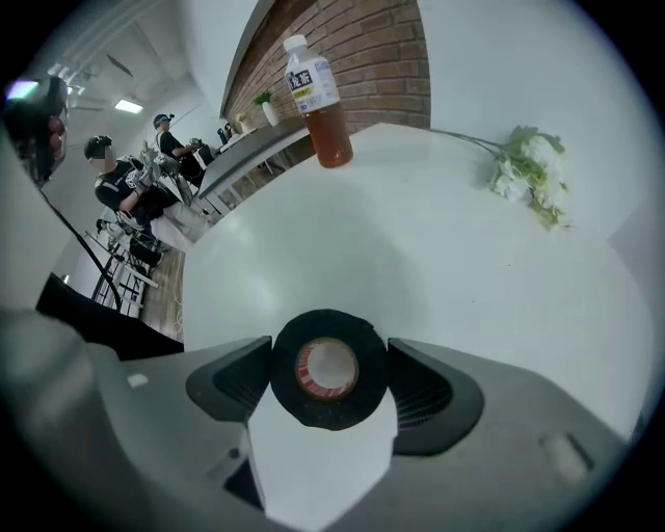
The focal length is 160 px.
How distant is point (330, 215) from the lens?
0.215 metres

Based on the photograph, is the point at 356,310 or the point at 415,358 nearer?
the point at 415,358

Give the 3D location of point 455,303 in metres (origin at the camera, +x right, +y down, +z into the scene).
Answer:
(0.111, 0.033, 0.118)

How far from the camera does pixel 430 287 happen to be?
0.132 meters

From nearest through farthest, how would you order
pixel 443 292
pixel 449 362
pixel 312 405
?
1. pixel 449 362
2. pixel 312 405
3. pixel 443 292

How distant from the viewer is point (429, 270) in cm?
14.0

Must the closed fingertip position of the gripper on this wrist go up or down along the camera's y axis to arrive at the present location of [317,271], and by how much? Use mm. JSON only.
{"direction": "up", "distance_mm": 48}

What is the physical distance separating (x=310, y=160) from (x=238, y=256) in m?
0.272

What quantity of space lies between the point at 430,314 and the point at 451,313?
0.063ft

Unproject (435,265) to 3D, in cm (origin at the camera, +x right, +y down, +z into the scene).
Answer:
(10.4, -0.2, 14.1)

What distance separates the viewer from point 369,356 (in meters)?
0.084

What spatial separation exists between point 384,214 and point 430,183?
98 millimetres

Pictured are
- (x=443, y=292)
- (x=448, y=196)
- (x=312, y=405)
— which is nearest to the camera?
(x=312, y=405)

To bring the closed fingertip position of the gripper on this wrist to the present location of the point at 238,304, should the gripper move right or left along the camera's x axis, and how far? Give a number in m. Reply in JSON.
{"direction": "left", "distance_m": 0.117}

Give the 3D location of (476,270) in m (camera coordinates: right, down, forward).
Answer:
(0.143, 0.003, 0.124)

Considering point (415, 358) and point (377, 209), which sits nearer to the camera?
point (415, 358)

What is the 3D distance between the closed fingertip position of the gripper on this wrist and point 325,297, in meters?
0.057

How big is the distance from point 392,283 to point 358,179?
18.9 centimetres

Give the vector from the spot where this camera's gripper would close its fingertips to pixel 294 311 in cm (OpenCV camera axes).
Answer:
(-3.2, -0.6, 5.6)

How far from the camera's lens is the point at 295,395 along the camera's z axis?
0.081m

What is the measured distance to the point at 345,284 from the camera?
160 millimetres

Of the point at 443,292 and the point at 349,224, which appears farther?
the point at 349,224

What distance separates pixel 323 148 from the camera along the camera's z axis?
25.4 centimetres

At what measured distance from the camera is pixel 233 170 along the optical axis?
0.623 m

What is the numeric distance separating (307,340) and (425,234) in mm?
162

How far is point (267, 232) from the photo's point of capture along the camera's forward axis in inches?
9.42

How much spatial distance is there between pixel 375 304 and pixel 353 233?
0.092 m
